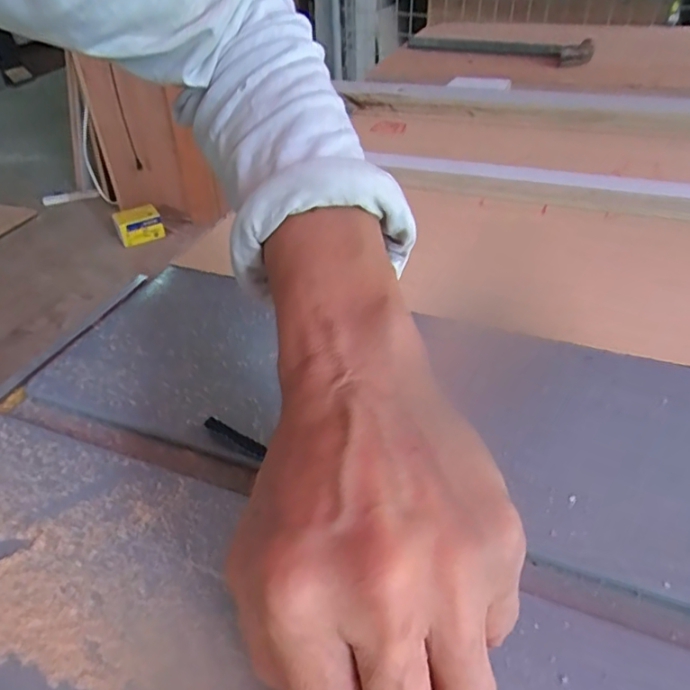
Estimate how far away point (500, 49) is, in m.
0.860
